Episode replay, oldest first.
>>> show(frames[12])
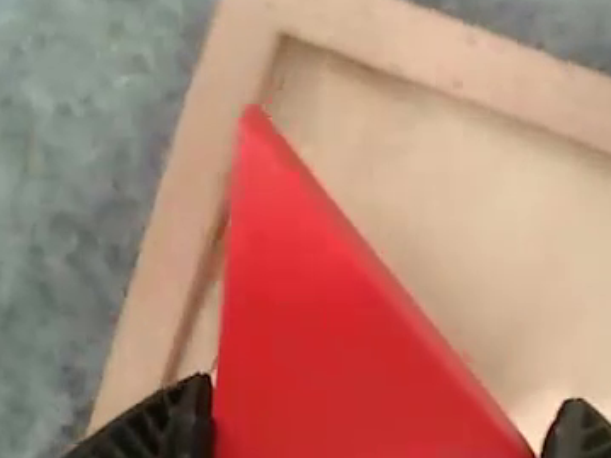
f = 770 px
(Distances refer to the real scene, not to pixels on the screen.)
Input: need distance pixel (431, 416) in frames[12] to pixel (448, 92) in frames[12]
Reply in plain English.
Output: My estimate is 4.7 centimetres.
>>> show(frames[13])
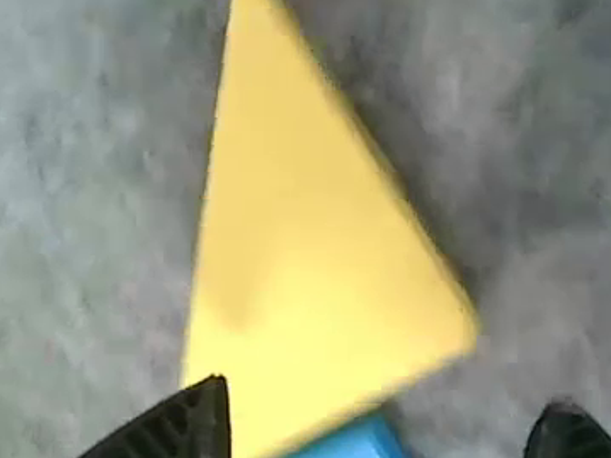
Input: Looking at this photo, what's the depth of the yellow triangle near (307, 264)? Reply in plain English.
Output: Looks like 12.9 centimetres.
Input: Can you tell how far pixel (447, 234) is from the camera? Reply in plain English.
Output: Roughly 13.0 centimetres.
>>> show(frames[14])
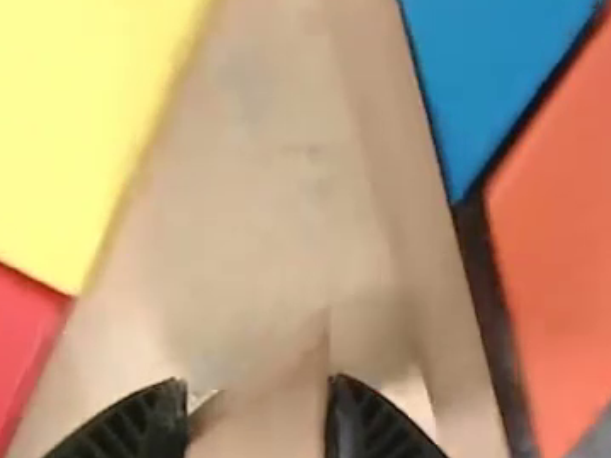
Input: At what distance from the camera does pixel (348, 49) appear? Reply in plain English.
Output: 11.3 centimetres, roughly.
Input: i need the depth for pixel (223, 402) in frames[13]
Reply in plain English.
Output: Around 11.6 centimetres.
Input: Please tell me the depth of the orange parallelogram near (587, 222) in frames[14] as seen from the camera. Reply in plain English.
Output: Somewhere near 11.1 centimetres.
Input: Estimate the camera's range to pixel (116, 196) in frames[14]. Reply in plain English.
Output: Close to 12.3 centimetres.
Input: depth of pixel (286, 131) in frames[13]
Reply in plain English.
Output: The camera is 12.5 centimetres from pixel (286, 131) in frames[13].
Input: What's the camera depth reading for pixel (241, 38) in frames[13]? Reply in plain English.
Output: Estimated at 12.4 centimetres.
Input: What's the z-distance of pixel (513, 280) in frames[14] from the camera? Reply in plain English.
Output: Depth: 11.5 centimetres.
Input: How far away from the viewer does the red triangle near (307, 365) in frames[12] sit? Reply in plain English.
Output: The camera is 10.3 centimetres from the red triangle near (307, 365) in frames[12].
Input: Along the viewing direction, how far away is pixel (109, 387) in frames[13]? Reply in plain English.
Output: 15.4 centimetres, roughly.
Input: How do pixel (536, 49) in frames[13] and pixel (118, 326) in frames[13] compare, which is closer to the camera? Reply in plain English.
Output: Pixel (536, 49) in frames[13], by the look of it.
